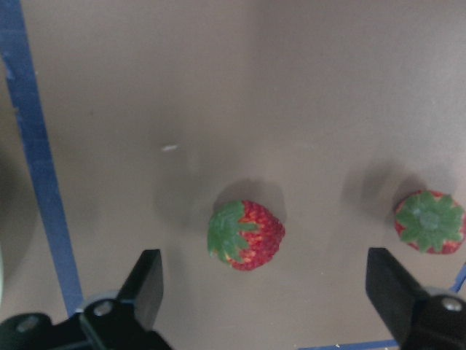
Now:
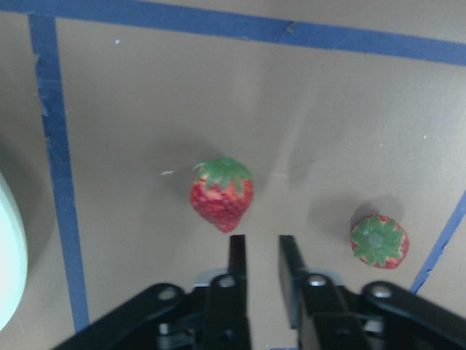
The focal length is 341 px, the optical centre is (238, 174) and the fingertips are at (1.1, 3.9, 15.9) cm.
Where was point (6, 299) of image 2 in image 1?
out of view
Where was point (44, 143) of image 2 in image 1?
[12, 115]
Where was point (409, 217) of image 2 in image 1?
[463, 191]
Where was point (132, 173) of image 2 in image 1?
[127, 150]
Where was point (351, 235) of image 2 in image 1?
[396, 216]
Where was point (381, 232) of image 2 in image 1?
[437, 210]
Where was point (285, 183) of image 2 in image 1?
[314, 155]
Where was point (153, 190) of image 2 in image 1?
[155, 171]
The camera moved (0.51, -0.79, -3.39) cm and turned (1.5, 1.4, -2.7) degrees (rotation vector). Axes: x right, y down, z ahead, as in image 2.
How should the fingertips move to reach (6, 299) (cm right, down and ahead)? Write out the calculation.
Match in image 1: out of view, so can't triangulate
Depth by eye: about 17.1 cm
Right of the camera = (x - centre x) * depth / focal length = (6 - 238) * 17.1 / 341 = -11.6 cm
Down from the camera = (y - centre y) * depth / focal length = (299 - 174) * 17.1 / 341 = 6.3 cm
From the fingertips = (right, down, depth) - fingertips = (-11.6, 6.3, 17.1) - (1.1, 3.9, 15.9) = (-12.7, 2.4, 1.2) cm
Between the fingers? no
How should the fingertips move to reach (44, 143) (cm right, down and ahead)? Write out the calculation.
Match in image 1: (12, 115)
Lens distortion: small
With the camera's turn undone = (12, 115) rotated by (-1.5, -1.4, 2.7) degrees = (4, 112)
Disparity in x = 4 - 44 = -40 px
Pixels from centre = 4 - 238 = -234 px
Depth = (focal length * move right - pixels from centre * move ahead) / disparity = (341 * 0.51 - (-234) * (-3.39)) / (-40) = (173.91 - 793.26) / (-40) = -619.35 / (-40) = 15.5 cm
Right of the camera = (x - centre x) * depth / focal length = (44 - 238) * 15.5 / 341 = -8.8 cm
Down from the camera = (y - centre y) * depth / focal length = (143 - 174) * 15.5 / 341 = -1.4 cm
From the fingertips = (right, down, depth) - fingertips = (-8.8, -1.4, 15.5) - (1.1, 3.9, 15.9) = (-9.9, -5.3, -0.4) cm
Between the fingers? no
